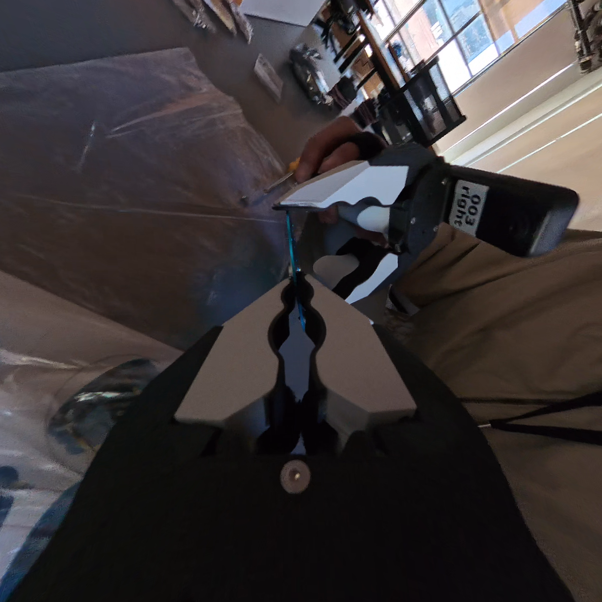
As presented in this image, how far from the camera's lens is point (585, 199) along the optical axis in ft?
7.031

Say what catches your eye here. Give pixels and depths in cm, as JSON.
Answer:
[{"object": "white label", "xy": [467, 207], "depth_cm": 19.9}]

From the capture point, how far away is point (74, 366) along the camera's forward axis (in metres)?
0.102

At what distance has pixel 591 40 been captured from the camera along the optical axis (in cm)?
375.3

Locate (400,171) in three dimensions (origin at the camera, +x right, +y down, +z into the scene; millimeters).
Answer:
(68, -89, 174)

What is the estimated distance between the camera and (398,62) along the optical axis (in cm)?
292.6

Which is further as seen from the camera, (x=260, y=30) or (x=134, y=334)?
(x=260, y=30)

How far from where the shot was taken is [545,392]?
29.4cm

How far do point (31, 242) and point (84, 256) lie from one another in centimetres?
1.7

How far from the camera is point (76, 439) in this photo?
0.095m

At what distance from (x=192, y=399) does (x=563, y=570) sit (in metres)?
0.355

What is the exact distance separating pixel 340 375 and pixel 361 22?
8.428 feet

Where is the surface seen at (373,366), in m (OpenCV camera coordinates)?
(0.023, 0.020, 0.079)

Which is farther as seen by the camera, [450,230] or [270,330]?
[450,230]

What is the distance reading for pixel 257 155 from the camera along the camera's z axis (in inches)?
9.60

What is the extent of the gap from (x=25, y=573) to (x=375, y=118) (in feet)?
2.411

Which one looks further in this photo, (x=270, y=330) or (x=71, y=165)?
(x=71, y=165)

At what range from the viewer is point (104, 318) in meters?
0.114
